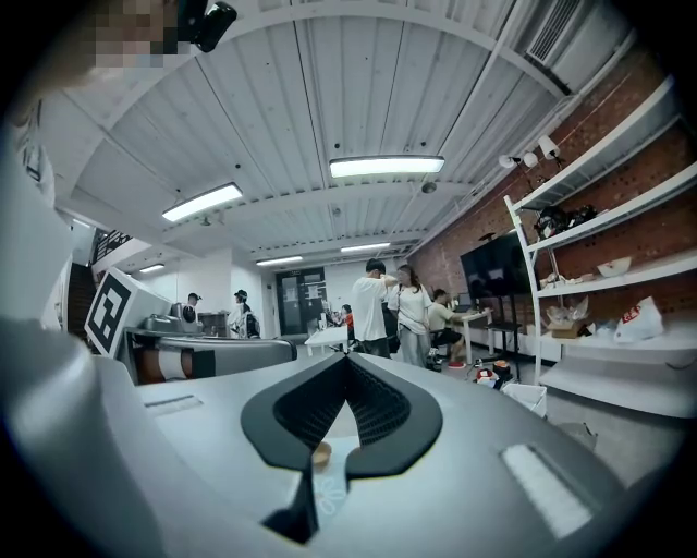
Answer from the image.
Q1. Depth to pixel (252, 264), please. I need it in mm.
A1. 4192 mm

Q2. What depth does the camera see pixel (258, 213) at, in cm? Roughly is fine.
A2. 219 cm

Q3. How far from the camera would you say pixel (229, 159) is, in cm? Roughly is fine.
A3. 137 cm

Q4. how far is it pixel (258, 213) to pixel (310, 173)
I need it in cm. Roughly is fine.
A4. 98 cm

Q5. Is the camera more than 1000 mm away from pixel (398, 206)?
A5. yes

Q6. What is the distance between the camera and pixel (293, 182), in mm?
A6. 1999 mm

